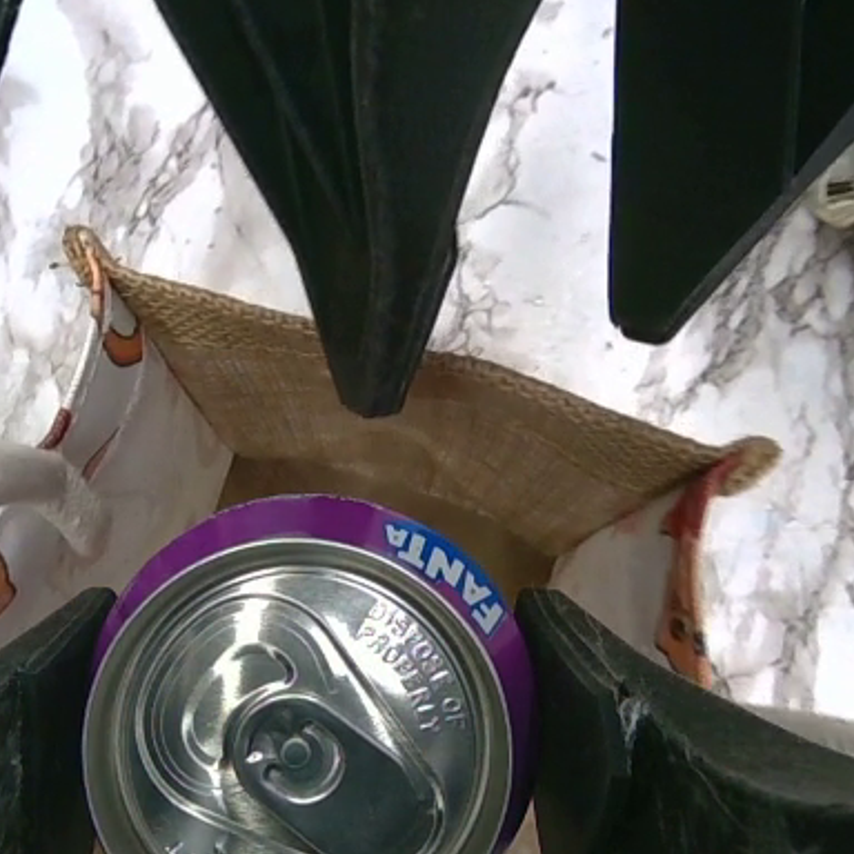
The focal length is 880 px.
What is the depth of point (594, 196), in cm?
33.0
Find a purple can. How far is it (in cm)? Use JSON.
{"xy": [308, 726], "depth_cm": 10.8}
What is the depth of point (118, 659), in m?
0.109
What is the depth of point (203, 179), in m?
0.338
